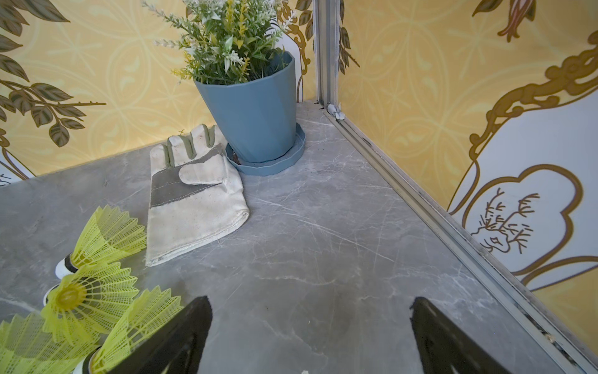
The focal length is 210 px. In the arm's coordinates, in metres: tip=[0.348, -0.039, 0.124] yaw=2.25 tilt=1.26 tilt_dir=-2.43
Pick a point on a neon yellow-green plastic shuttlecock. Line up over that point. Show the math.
Neon yellow-green plastic shuttlecock: at (154, 308)
Where the gripper would land: (319, 359)
Error right in the picture ~ -0.145 m
Error up in the picture ~ 0.030 m
Picture right, in the arm's axes = (cos(yaw), sin(yaw)) = (cos(2.25), sin(2.25)) = (-0.628, 0.778)
Picture up, in the arm's axes = (-sin(yaw), cos(yaw)) = (-0.778, -0.628)
Move = error right * picture right + error up * picture up = -0.145 * (-0.628, 0.778) + 0.030 * (-0.778, -0.628) = (0.068, -0.132) m
Target = tip + move = (0.348, -0.039) + (0.068, -0.132) = (0.416, -0.171) m
Distance to move = sqrt(0.068**2 + (-0.132)**2) = 0.148 m
Lined up before the move (within 0.02 m)? 0.148 >= 0.02, so no
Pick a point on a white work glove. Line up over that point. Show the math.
White work glove: at (198, 207)
Where the gripper would land: (319, 359)
Error right in the picture ~ -0.165 m
Error up in the picture ~ 0.160 m
Picture right, in the arm's axes = (cos(yaw), sin(yaw)) = (cos(2.25), sin(2.25)) = (-0.628, 0.778)
Picture up, in the arm's axes = (-sin(yaw), cos(yaw)) = (-0.778, -0.628)
Move = error right * picture right + error up * picture up = -0.165 * (-0.628, 0.778) + 0.160 * (-0.778, -0.628) = (-0.021, -0.229) m
Target = tip + move = (0.348, -0.039) + (-0.021, -0.229) = (0.327, -0.268) m
Distance to move = sqrt((-0.021)**2 + (-0.229)**2) = 0.230 m
Lined up before the move (within 0.02 m)? 0.230 >= 0.02, so no
